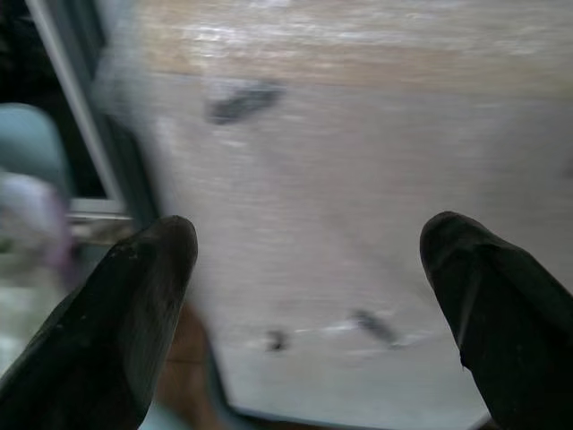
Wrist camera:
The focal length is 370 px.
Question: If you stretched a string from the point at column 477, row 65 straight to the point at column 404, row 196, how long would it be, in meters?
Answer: 0.100 meters.

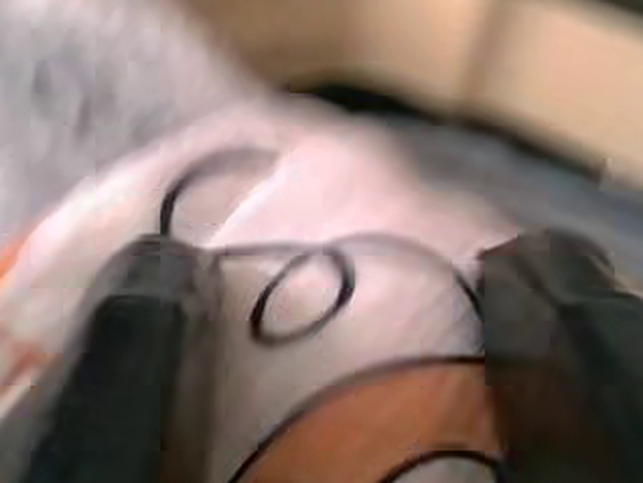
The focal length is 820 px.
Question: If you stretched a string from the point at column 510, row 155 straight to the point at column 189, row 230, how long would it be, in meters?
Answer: 0.339 meters.

